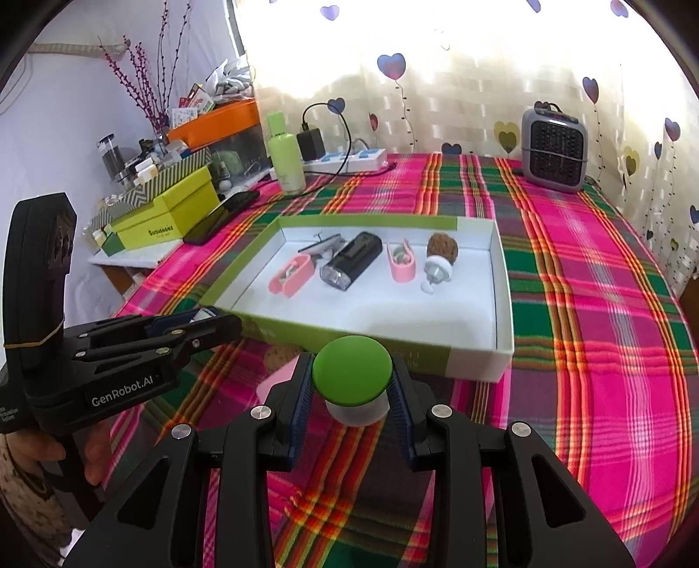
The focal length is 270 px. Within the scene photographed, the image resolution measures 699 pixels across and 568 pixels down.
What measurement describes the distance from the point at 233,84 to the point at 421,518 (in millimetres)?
769

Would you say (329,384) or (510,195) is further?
(510,195)

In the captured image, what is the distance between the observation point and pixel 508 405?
0.442 ft

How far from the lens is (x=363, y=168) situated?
465 millimetres

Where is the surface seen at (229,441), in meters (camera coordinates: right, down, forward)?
(-0.034, 0.042, 0.063)

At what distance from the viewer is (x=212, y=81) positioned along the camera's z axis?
44.7 centimetres

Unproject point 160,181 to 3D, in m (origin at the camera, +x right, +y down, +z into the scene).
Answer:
(-0.358, -0.214, 0.389)

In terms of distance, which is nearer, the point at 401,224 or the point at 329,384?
the point at 329,384

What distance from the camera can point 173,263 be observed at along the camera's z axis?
1.200 feet

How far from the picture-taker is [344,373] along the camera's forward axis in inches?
4.13

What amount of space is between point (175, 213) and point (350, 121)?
448mm

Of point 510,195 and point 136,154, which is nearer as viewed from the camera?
point 510,195

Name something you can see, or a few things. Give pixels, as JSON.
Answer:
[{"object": "sleeve", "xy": [26, 503]}, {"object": "plaid desk", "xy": [590, 306]}]

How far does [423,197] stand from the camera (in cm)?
33.6

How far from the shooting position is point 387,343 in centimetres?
15.2

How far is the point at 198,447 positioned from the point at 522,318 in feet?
0.709

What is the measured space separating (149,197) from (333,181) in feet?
1.151

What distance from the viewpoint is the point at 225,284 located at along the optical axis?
238 millimetres
